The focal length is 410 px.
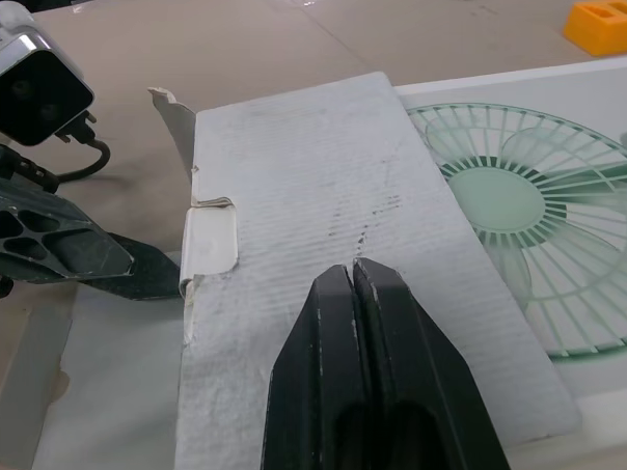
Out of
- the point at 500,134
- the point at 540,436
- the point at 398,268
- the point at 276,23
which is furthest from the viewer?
the point at 276,23

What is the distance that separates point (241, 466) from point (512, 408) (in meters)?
0.06

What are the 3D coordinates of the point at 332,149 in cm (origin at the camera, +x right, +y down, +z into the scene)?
(0.7, -2.9, 14.1)

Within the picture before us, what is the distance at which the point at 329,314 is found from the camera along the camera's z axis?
0.237 feet

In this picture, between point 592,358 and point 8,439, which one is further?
point 8,439

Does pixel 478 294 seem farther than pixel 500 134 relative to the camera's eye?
No

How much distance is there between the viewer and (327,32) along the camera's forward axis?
0.41 m

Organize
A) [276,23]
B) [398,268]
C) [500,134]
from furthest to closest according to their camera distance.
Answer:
1. [276,23]
2. [500,134]
3. [398,268]

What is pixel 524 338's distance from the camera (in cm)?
9.1

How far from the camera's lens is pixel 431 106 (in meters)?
0.16

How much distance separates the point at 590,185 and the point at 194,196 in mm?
129

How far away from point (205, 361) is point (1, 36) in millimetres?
159

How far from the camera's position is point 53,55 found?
163mm

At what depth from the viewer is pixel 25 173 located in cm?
16.0

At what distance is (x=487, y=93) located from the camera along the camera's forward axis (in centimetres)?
16.3

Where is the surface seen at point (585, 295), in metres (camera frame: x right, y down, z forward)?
(0.071, 0.016, 0.103)

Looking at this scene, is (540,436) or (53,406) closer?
(540,436)

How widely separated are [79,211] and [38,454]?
9.9 cm

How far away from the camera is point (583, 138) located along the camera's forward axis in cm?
14.3

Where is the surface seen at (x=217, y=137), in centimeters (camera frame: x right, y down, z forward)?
(-3.6, -3.7, 15.3)

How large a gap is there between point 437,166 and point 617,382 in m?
0.07

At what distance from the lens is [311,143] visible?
144mm

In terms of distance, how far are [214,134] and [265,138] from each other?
21mm
